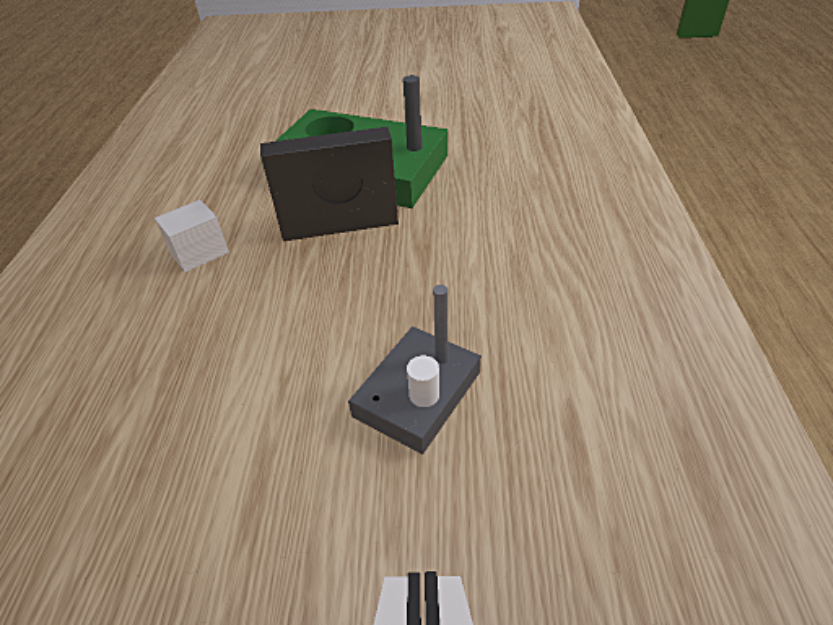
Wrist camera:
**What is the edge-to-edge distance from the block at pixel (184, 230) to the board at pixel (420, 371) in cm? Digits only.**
20

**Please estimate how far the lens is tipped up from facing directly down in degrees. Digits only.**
45

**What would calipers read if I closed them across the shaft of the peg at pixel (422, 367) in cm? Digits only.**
2

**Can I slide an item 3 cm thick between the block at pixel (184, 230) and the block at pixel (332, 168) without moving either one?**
yes

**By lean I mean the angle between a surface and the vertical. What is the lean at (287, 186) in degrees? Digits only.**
0

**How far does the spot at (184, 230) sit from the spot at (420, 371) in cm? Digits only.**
25

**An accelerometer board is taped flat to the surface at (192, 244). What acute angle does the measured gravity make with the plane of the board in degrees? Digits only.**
0

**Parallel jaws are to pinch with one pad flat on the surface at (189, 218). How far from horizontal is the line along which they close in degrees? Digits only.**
88

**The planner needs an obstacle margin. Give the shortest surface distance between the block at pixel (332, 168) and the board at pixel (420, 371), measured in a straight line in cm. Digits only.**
15

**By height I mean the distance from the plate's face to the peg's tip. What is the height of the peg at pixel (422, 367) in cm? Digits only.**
3

